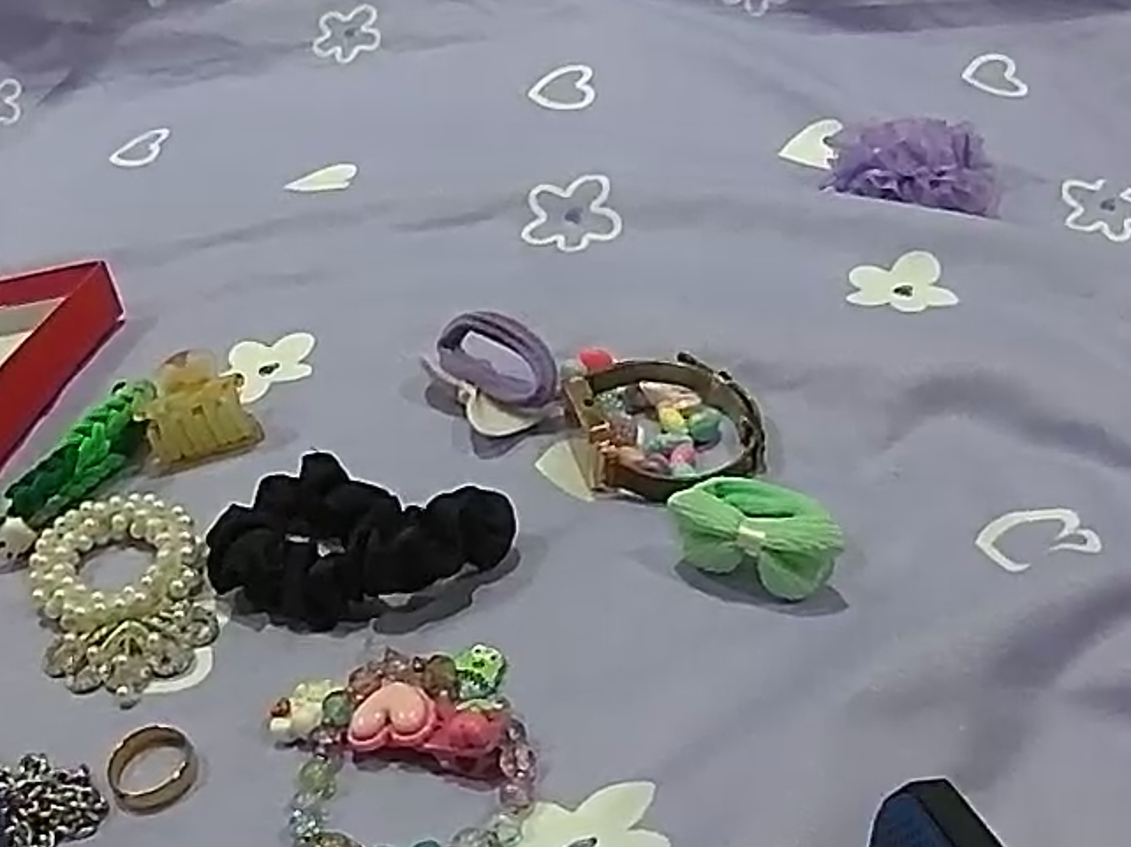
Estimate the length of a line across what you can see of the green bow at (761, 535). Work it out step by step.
True size ≈ 4.7 cm
Edge pixels: (666, 503), (836, 561)
Size in the image = sqrt((836 - 666)^2 + (561 - 503)^2) = 180 px
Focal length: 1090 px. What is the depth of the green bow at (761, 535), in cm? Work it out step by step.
Depth = focal length * true size / size in the image = 1090 * 4.7 / 180 = 28.5 cm
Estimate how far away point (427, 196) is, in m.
0.494
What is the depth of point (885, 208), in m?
0.401
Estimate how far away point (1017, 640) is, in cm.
22.2
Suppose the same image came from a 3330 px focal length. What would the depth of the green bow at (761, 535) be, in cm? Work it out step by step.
Depth = focal length * true size / size in the image = 3330 * 4.7 / 180 = 87.0 cm
